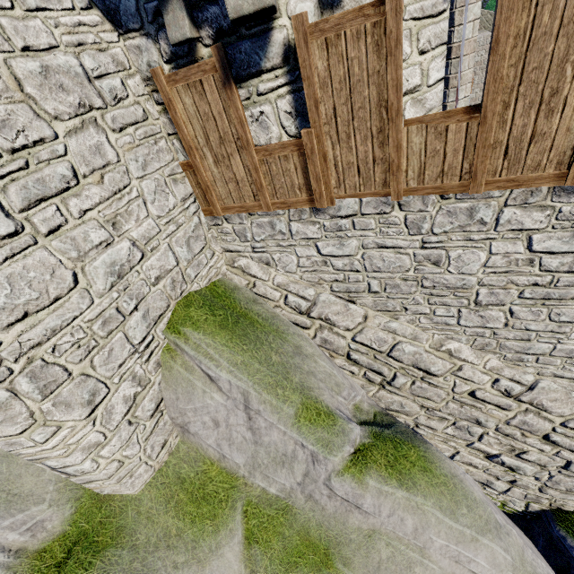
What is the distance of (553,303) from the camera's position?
438 centimetres

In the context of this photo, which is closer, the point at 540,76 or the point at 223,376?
the point at 540,76

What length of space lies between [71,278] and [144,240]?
114cm

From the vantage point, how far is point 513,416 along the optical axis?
6.02 meters

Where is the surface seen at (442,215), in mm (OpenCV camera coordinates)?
(2181, -1000, 4023)

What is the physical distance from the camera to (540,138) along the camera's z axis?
10.2ft

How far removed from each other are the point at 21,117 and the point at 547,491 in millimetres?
12067

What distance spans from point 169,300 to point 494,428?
735cm

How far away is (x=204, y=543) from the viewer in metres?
4.44

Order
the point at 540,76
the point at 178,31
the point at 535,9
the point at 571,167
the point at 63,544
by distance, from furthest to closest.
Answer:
the point at 63,544
the point at 178,31
the point at 571,167
the point at 540,76
the point at 535,9

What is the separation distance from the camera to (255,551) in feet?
14.9

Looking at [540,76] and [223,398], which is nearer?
[540,76]

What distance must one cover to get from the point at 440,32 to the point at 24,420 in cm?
735

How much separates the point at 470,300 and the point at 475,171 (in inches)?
87.9

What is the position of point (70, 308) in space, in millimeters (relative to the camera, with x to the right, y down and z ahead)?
(-2506, 254, 3320)

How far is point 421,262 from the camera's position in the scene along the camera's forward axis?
462cm

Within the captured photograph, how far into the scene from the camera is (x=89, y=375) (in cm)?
354

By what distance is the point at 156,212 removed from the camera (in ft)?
14.4

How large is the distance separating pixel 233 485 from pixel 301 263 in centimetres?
401

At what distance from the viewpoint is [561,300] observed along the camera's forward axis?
431 centimetres

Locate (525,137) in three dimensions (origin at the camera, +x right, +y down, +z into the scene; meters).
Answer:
(2.62, -1.64, 3.16)

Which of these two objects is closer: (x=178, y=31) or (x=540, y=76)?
(x=540, y=76)

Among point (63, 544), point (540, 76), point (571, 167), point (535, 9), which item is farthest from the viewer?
point (63, 544)
